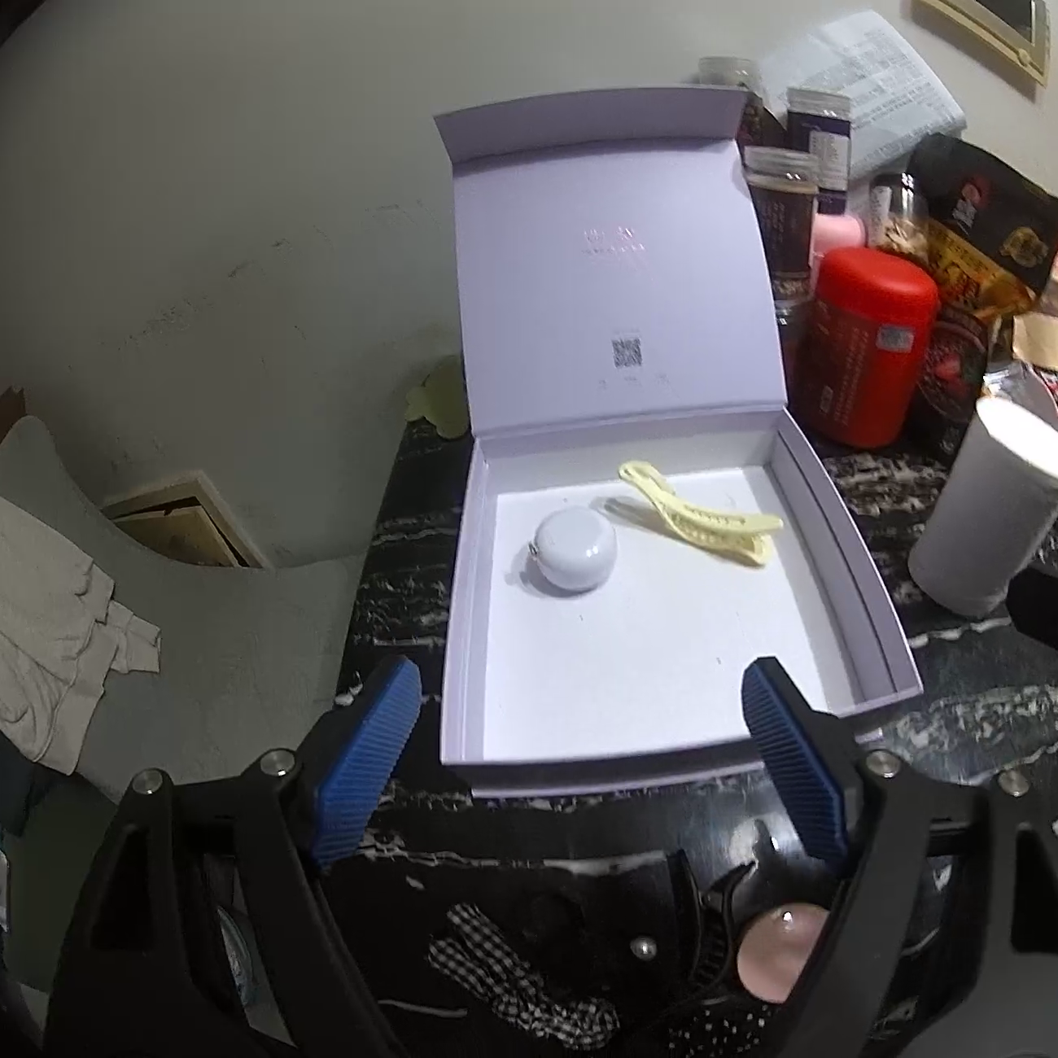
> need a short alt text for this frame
Gripper in front of a lavender box on a cluttered black marbled table.
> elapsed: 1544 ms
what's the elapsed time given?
The elapsed time is 1544 ms.
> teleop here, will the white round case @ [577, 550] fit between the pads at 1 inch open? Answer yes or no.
no
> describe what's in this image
A gripper with blue pads faces a lavender box on a black marbled table, with a small round white item and a yellow hair clip inside, and jars and food packages off to the right.
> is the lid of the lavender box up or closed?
Up, box is open
